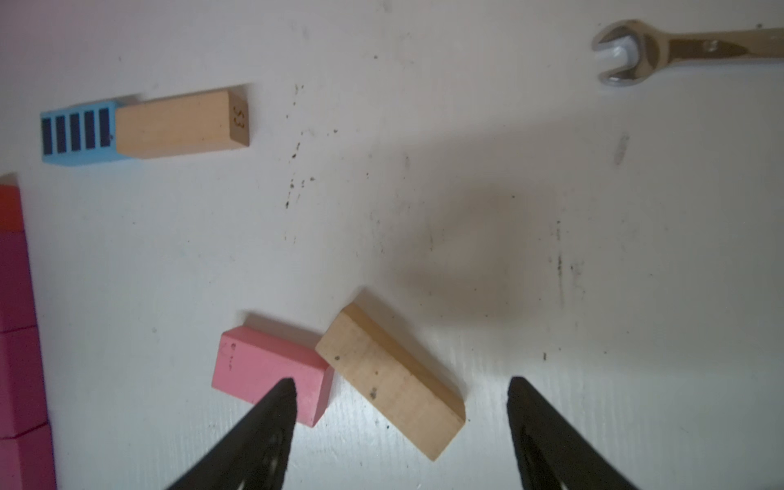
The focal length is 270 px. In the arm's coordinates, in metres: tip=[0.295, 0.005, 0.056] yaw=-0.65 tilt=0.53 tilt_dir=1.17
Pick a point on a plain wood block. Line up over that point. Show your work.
Plain wood block: at (390, 382)
Spot straight below the gripper: (410, 352)
Error right in the picture ≈ -0.009 m
Error up in the picture ≈ -0.011 m
Picture right, in the arm's axes = (cos(yaw), sin(yaw)) = (cos(-0.65), sin(-0.65)) = (0.796, -0.605)
Picture up, in the arm's axes = (-sin(yaw), cos(yaw)) = (0.605, 0.796)
Move = error right × picture right + error up × picture up = -0.009 × (0.796, -0.605) + (-0.011) × (0.605, 0.796) = (-0.014, -0.003) m
Target = tip + move = (0.295, 0.005) + (-0.014, -0.003) = (0.281, 0.002) m
Length of the move = √((-0.014)² + (-0.003)²) = 0.014 m
Lined up before the move (within 0.02 m)? 0.014 < 0.02, so yes
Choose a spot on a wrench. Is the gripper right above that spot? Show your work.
Wrench: at (678, 49)
Spot straight below the gripper: (410, 352)
Error right in the picture ≈ 0.122 m
Error up in the picture ≈ 0.134 m
Picture right, in the arm's axes = (cos(yaw), sin(yaw)) = (cos(-0.65), sin(-0.65)) = (0.796, -0.605)
Picture up, in the arm's axes = (-sin(yaw), cos(yaw)) = (0.605, 0.796)
Move = error right × picture right + error up × picture up = 0.122 × (0.796, -0.605) + 0.134 × (0.605, 0.796) = (0.178, 0.033) m
Target = tip + move = (0.295, 0.005) + (0.178, 0.033) = (0.473, 0.038) m
Length of the move = √(0.178² + 0.033²) = 0.181 m
Lined up (within 0.02 m)? 0.181 ≥ 0.02, so no
